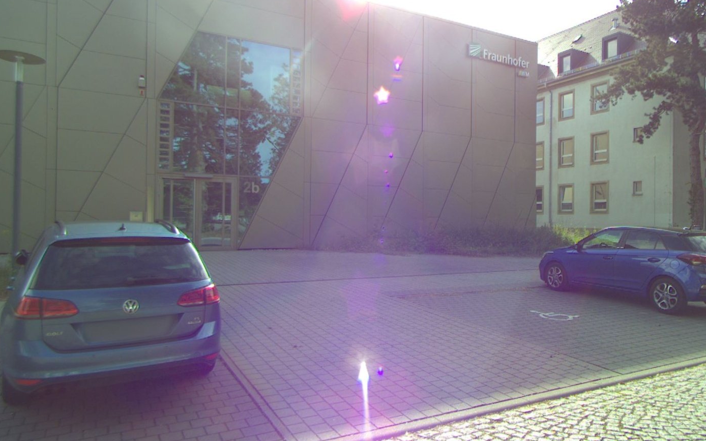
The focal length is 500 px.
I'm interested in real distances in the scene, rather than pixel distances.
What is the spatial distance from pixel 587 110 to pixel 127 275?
124 ft

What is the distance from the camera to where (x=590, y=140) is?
1393 inches

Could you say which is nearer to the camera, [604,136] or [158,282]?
[158,282]

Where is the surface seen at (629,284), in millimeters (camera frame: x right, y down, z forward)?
(5243, 1164, 9176)

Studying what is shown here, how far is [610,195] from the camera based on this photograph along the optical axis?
111 ft

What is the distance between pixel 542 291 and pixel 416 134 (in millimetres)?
12674

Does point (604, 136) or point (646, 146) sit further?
point (604, 136)

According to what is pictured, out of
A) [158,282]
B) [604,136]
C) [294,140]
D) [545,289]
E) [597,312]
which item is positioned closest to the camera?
[158,282]

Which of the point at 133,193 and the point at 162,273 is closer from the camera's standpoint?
the point at 162,273

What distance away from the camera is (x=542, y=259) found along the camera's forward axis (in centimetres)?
1120

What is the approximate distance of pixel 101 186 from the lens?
16.4 meters

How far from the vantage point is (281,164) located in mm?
19034

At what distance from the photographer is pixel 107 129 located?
648 inches

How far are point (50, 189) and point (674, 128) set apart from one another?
33247mm

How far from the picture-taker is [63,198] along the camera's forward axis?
628 inches

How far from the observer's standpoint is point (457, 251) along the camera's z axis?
1813 centimetres

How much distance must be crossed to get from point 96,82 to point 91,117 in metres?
1.07

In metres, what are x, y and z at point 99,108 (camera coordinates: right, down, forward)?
(-7.99, -3.41, 16.39)

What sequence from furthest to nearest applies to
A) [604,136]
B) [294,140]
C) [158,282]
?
[604,136] → [294,140] → [158,282]

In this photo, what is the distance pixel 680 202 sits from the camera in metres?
30.7

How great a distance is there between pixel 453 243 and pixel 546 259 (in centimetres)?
750

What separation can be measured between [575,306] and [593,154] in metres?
31.3

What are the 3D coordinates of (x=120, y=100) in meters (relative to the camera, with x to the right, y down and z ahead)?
(-7.45, -3.73, 16.63)
